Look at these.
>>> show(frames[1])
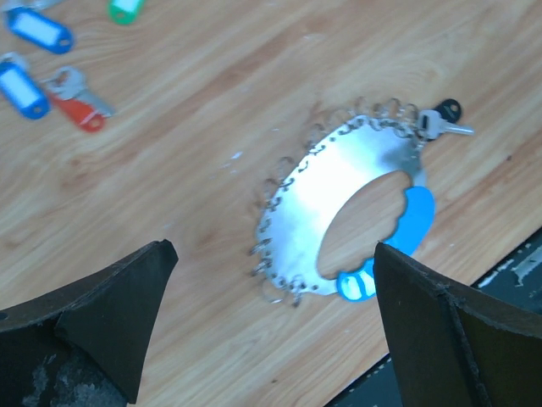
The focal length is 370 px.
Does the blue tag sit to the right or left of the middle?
Left
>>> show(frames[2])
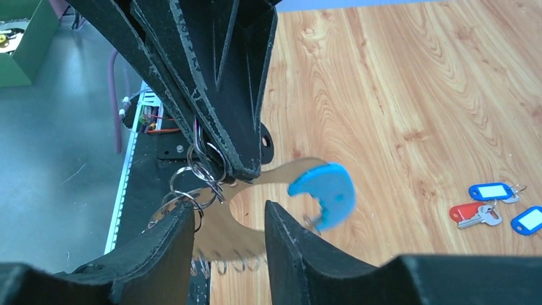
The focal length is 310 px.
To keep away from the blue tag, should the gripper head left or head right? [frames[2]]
Left
